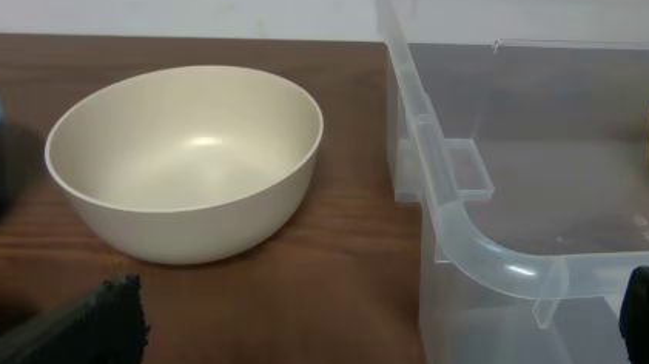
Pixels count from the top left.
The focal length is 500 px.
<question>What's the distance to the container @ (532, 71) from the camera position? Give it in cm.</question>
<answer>39.1 cm</answer>
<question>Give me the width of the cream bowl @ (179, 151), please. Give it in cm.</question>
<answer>14.2 cm</answer>
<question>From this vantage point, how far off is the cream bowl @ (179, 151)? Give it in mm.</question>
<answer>373 mm</answer>
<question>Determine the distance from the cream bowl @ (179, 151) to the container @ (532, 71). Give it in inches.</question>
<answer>10.9 in</answer>
